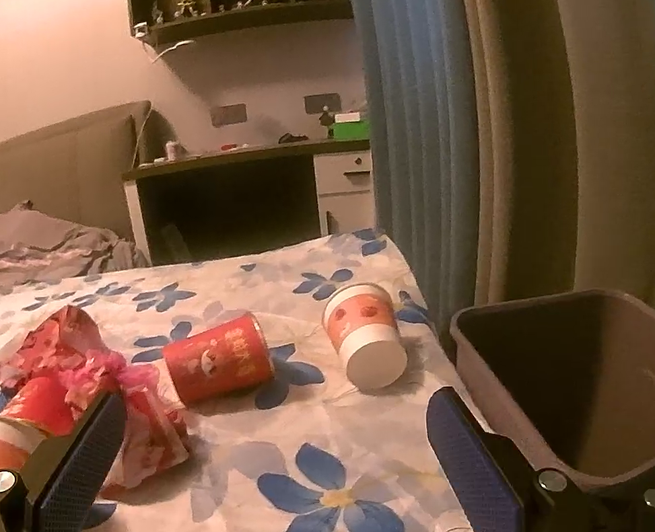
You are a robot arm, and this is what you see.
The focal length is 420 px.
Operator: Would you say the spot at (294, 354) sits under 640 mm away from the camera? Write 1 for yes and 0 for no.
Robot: 1
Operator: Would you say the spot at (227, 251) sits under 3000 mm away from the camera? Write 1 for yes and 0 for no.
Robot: 1
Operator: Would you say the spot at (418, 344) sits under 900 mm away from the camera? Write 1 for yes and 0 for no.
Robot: 1
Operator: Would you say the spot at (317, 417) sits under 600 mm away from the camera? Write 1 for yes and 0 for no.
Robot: 1
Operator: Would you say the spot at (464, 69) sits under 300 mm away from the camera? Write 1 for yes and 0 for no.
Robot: 0
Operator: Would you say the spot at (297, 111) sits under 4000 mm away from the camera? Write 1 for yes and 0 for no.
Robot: 1
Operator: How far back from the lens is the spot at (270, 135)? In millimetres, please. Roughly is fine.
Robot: From the viewpoint of this photo, the spot at (270, 135) is 1959 mm away.
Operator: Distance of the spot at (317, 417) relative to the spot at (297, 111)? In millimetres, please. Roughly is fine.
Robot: The distance of the spot at (297, 111) from the spot at (317, 417) is about 1849 mm.
